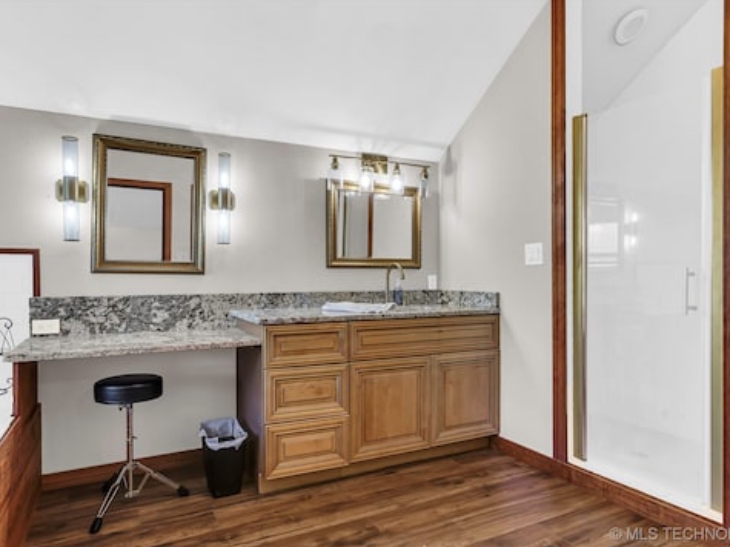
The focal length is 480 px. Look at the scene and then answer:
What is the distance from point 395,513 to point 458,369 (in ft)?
3.30

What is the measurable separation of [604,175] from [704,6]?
46.8 inches

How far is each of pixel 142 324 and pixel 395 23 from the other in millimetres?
2233

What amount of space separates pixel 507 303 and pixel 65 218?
2623mm

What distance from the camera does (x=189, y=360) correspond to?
9.46ft

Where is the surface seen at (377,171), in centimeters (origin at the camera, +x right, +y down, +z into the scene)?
(9, -74, 348)

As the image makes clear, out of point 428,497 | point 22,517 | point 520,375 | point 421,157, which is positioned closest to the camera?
point 22,517

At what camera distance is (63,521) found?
2.20 metres

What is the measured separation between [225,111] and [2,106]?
1.12m

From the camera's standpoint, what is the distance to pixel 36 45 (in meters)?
2.30

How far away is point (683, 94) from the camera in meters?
2.31

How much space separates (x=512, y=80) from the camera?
305cm

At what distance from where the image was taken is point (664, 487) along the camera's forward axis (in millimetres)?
2372

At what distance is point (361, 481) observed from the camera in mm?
2672

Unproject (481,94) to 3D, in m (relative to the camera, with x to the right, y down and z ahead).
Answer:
(0.78, -1.20, 3.27)

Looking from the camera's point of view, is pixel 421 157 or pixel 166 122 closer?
pixel 166 122

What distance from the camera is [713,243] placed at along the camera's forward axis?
213cm

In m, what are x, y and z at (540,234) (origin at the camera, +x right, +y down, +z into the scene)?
(1.03, -0.23, 2.87)

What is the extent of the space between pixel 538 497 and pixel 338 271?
5.93ft

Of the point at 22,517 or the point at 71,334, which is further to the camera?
the point at 71,334

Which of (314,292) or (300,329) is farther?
(314,292)

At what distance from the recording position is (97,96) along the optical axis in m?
2.56

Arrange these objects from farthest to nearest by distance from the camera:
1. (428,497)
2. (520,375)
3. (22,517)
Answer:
(520,375)
(428,497)
(22,517)
